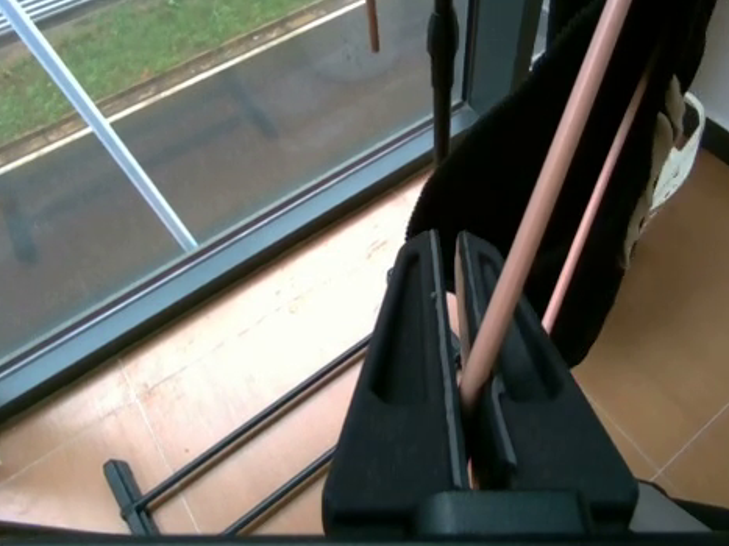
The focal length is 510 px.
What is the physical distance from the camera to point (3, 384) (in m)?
1.240

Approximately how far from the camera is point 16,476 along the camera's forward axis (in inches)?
46.39

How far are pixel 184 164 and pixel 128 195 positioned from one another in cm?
12.8

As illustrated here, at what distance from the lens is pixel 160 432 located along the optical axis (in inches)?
46.55

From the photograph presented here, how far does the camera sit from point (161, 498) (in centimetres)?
110.9

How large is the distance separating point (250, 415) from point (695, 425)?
95.1cm

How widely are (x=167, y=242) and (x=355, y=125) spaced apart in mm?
543

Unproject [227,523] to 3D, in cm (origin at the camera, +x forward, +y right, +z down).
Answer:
(106.5, -27.8, 51.4)

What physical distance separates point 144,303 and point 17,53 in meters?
0.659

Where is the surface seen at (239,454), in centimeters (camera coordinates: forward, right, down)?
(113.3, -26.8, 39.6)

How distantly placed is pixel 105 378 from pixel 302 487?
1.851 ft

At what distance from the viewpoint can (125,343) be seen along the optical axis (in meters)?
1.301

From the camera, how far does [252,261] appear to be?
135.0 cm

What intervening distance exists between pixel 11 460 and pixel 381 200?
107.8 cm

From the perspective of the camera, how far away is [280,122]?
1.169 metres

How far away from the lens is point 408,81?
1296 mm

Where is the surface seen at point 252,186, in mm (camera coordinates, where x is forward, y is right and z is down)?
(1282, -272, -215)

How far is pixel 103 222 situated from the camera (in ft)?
3.611
